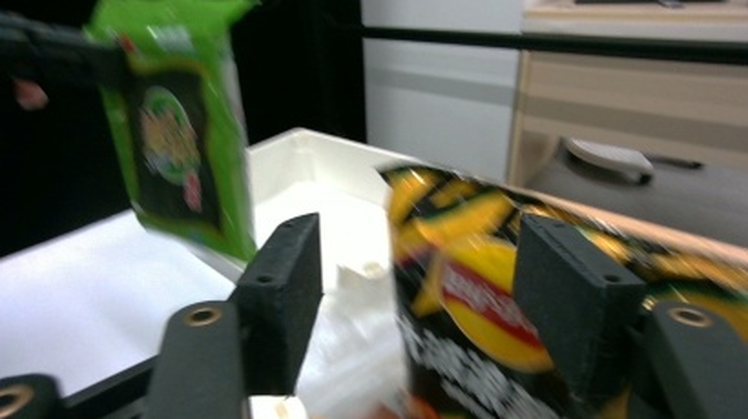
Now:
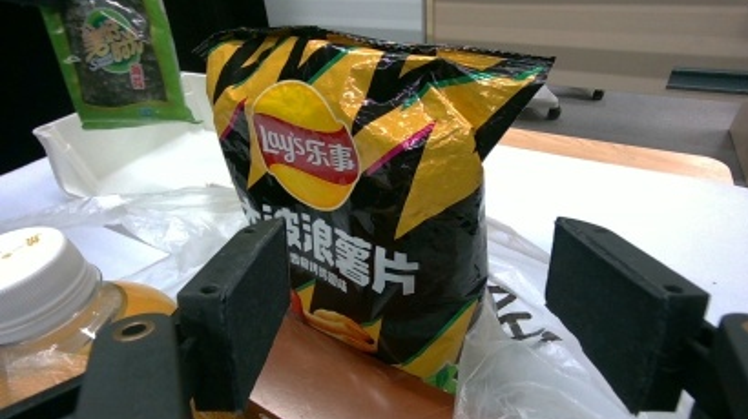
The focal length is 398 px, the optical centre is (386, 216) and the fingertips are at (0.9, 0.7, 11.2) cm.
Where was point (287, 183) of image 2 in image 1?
[464, 324]
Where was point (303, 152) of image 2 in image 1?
[496, 306]
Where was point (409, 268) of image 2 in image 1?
out of view
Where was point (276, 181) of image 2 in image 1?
[451, 319]
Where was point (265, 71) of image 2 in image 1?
[468, 222]
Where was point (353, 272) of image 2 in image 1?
out of view
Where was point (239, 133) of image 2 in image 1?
[420, 266]
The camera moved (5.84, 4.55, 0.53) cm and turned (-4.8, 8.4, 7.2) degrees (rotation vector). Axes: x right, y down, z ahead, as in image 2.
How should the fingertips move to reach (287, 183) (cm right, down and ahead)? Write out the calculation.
Same point in image 1: (464, 324)
Lens distortion: small
With the camera's turn undone = (464, 324) rotated by (4.8, -8.4, -7.2) degrees = (414, 281)
Parallax in x = 414 − 287 = 127 px
Pixels from centre = 414 − 386 = 28 px
Depth = (focal length × move right − pixels from centre × move ahead) ÷ parallax = (398 × 5.84 − 28 × 0.53) ÷ 127 = (2324.32 − 14.84) ÷ 127 = 2309.48 ÷ 127 = 18.2 cm
Right of the camera = (x − centre x) × depth ÷ focal length = (287 − 386) × 18.2 ÷ 398 = -4.5 cm
Down from the camera = (y − centre y) × depth ÷ focal length = (183 − 216) × 18.2 ÷ 398 = -1.5 cm
Offset = (right, down, depth) − fingertips = (-4.5, -1.5, 18.2) − (0.9, 0.7, 11.2) = (-5.4, -2.2, 7.0) cm
Would the fingertips close on that exact spot? no
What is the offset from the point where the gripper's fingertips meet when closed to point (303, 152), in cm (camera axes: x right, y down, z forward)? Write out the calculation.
Same point in image 1: (496, 306)
Lens distortion: small
With the camera's turn undone = (496, 306) rotated by (4.8, -8.4, -7.2) degrees = (442, 259)
Parallax in x = 442 − 303 = 139 px
Pixels from centre = 442 − 386 = 56 px
Depth = (focal length × move right − pixels from centre × move ahead) ÷ parallax = (398 × 5.84 − 56 × 0.53) ÷ 139 = (2324.32 − 29.68) ÷ 139 = 2294.64 ÷ 139 = 16.5 cm
Right of the camera = (x − centre x) × depth ÷ focal length = (303 − 386) × 16.5 ÷ 398 = -3.4 cm
Down from the camera = (y − centre y) × depth ÷ focal length = (152 − 216) × 16.5 ÷ 398 = -2.7 cm
Offset = (right, down, depth) − fingertips = (-3.4, -2.7, 16.5) − (0.9, 0.7, 11.2) = (-4.3, -3.4, 5.3) cm
Would the fingertips close on that exact spot? no
